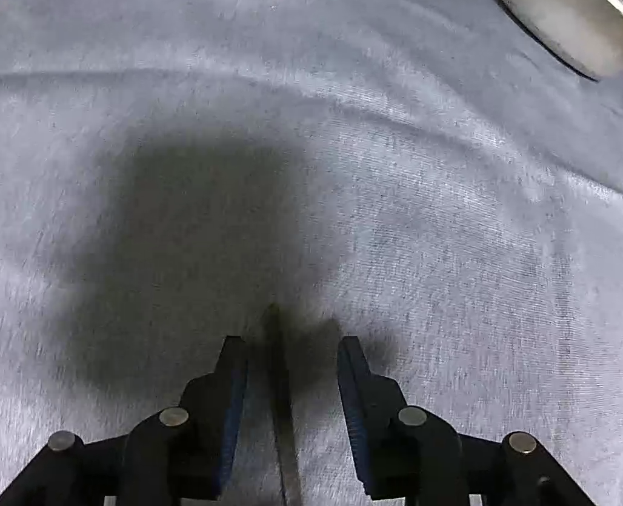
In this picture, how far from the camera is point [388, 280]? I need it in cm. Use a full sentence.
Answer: From where the picture was taken, point [388, 280] is about 14.7 cm away.
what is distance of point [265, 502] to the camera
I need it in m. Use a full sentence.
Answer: From where the picture was taken, point [265, 502] is about 0.111 m away.
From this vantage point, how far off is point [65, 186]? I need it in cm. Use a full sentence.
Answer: Point [65, 186] appears at a camera distance of 12.7 cm.
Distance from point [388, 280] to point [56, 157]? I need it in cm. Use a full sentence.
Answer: The estimated distance from point [388, 280] to point [56, 157] is 15.1 cm.
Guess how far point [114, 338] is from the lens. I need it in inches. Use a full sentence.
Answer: The distance between the lens and point [114, 338] is 4.6 in.
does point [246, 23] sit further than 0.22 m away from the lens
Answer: no
